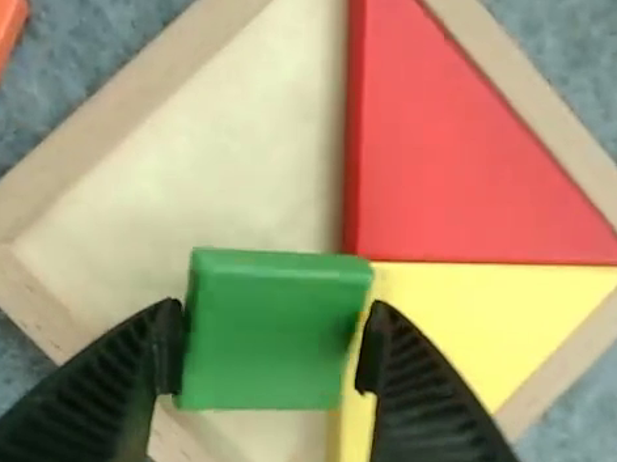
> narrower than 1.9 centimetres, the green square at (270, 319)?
No
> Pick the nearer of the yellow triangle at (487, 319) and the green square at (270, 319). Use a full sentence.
In the comparison between the yellow triangle at (487, 319) and the green square at (270, 319), the closer to the camera is the green square.
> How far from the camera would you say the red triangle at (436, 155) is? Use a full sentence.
From where the picture was taken, the red triangle at (436, 155) is about 13.1 centimetres away.
